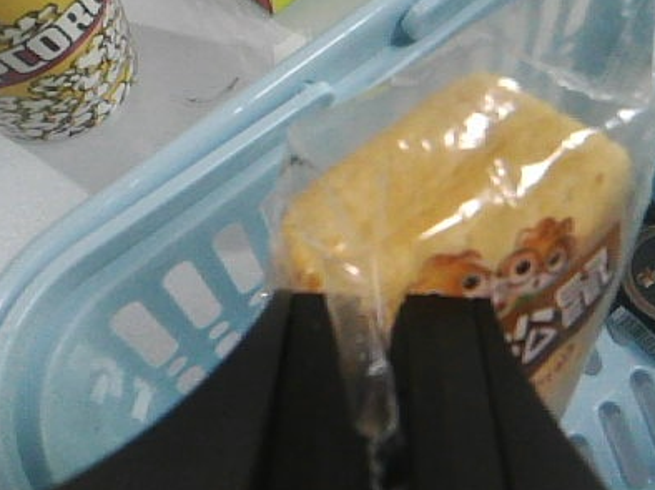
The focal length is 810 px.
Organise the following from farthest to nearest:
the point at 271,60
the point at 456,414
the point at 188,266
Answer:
the point at 271,60 → the point at 188,266 → the point at 456,414

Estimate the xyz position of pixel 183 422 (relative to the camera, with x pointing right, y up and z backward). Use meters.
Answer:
(-0.014, -0.017, -0.084)

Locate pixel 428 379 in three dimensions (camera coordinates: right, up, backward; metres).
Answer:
(0.012, -0.015, -0.095)

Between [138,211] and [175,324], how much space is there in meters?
0.067

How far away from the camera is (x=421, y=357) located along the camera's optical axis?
0.099 m

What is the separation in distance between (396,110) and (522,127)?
2.4 cm

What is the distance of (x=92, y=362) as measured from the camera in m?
0.249

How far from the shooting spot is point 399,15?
252 mm

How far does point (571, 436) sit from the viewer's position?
0.374m

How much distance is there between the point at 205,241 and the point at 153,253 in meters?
0.019

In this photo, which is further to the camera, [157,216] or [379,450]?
[157,216]

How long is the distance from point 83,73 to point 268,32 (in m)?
0.112

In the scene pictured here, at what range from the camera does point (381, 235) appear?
0.127 m

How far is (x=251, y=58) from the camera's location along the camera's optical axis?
0.460 metres

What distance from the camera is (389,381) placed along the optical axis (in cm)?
10.0

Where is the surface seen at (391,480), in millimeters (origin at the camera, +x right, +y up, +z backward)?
(7, -25, -90)

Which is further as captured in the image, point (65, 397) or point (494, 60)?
point (65, 397)

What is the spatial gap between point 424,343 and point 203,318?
0.661 feet

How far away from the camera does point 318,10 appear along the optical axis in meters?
0.472

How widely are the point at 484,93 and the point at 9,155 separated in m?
0.355

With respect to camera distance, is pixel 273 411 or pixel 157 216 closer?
pixel 273 411

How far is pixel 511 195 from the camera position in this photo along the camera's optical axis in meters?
0.137

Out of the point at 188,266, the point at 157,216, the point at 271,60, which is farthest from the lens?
the point at 271,60
